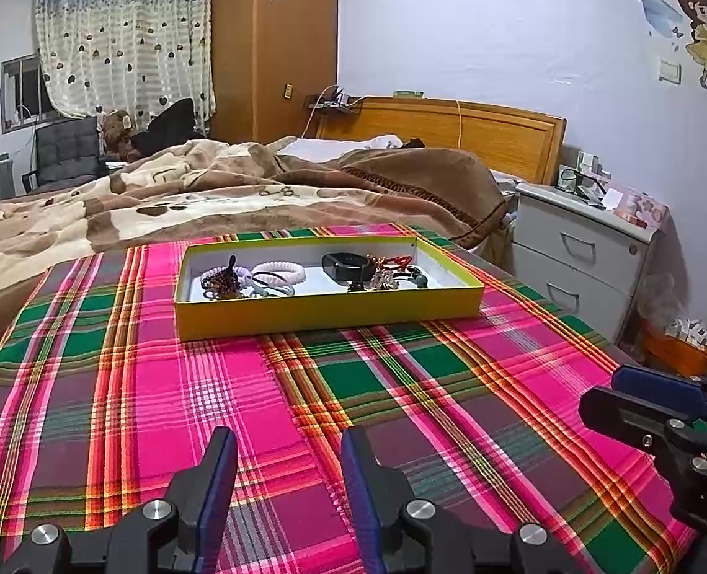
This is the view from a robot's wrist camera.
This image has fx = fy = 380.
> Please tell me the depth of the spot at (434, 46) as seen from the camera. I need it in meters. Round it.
1.56 m
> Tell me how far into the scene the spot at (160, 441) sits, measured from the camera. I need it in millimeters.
184 mm
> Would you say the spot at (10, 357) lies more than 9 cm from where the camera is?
yes
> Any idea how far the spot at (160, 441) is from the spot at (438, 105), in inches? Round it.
68 in
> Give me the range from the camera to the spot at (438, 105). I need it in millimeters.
1559 mm
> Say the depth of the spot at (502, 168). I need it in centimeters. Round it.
136 cm
